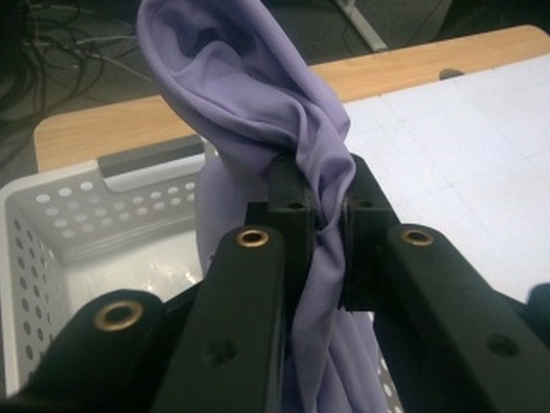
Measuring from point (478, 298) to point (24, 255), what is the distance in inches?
11.09

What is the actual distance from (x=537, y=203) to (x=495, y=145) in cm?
8.6

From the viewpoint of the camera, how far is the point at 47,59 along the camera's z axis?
4.696 feet

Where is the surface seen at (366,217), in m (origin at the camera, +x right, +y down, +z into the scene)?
(0.021, 0.003, 0.086)

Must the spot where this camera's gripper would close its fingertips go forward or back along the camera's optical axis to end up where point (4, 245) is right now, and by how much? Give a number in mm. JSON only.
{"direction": "forward", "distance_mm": 133}

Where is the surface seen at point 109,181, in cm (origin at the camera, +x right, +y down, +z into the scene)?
(-12.6, -1.9, 29.0)

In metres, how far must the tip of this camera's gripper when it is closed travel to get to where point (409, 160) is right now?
0.34

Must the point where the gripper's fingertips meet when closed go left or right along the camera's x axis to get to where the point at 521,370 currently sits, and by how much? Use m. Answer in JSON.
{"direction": "right", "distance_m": 0.022}

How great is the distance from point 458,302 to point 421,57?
57.4 cm

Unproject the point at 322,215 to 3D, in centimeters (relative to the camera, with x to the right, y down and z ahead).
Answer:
(1.2, 0.2, 9.5)

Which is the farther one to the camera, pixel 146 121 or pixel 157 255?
pixel 146 121

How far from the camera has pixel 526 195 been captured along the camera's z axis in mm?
403

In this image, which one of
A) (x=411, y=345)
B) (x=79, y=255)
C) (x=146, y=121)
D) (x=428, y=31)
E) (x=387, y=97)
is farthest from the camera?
(x=428, y=31)

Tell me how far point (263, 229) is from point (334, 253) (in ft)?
0.06

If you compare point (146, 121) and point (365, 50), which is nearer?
point (146, 121)

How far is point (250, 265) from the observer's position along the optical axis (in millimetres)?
71

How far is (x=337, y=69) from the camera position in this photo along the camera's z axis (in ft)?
1.70

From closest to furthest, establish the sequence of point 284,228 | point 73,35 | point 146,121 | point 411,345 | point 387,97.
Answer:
point 411,345, point 284,228, point 146,121, point 387,97, point 73,35

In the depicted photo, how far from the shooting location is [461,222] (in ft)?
1.23

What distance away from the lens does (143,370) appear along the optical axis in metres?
0.06

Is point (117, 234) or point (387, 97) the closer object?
point (117, 234)

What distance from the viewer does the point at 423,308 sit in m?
0.06

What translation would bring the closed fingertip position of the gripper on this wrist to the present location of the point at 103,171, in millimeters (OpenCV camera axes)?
(-136, -22, 175)

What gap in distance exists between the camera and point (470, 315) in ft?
0.18

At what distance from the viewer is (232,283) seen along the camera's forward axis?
2.60 inches

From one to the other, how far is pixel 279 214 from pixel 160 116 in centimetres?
39.5

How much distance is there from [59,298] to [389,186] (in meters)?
0.32
